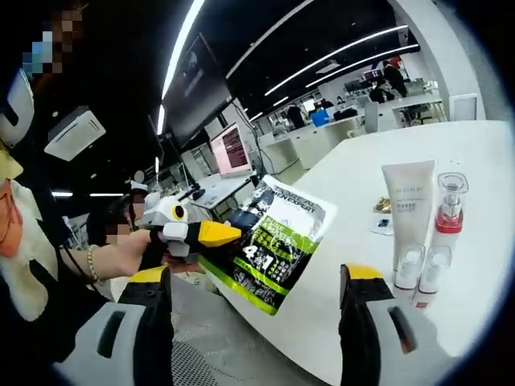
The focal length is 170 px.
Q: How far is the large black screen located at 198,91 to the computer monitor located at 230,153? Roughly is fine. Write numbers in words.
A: thirty-five centimetres
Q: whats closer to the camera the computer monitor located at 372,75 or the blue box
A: the blue box
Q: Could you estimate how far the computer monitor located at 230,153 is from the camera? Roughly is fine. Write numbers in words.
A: eighty-two centimetres
